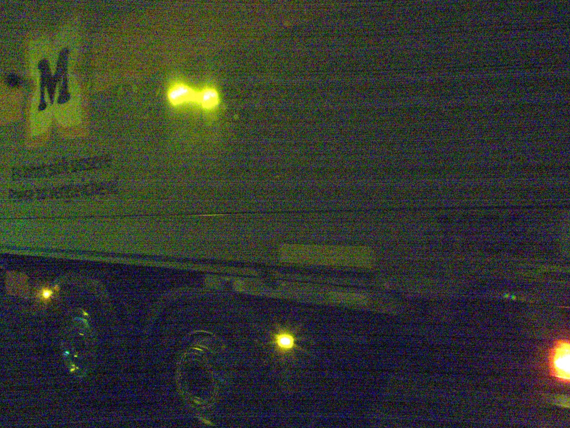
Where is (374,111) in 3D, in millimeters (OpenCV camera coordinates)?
(401, -442, 1589)

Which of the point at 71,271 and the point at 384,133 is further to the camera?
the point at 71,271

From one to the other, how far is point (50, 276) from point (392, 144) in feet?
12.2

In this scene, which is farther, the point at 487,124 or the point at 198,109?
the point at 198,109

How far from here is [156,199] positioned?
2.28 meters

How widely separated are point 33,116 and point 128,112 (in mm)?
1366

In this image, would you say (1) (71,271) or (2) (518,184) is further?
(1) (71,271)

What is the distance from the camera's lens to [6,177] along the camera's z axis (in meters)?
3.41

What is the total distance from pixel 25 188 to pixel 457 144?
3.58 metres

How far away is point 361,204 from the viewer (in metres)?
1.51

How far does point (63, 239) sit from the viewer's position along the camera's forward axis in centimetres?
285

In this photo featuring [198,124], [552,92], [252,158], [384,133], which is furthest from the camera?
[198,124]

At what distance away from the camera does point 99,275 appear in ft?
13.5

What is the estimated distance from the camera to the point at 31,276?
3.47 meters

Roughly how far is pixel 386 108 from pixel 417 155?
0.71 feet

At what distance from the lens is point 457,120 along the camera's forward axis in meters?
1.42

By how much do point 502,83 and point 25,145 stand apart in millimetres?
3729

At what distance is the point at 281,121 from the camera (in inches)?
65.2

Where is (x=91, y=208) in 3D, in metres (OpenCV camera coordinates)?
(-1.49, -0.04, 2.66)

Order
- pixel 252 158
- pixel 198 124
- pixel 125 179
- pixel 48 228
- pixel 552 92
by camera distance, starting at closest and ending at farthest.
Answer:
pixel 552 92 → pixel 252 158 → pixel 198 124 → pixel 125 179 → pixel 48 228

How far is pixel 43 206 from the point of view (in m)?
3.04

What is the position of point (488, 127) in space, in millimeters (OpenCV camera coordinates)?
(708, -288, 1238)

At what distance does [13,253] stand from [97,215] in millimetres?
1572
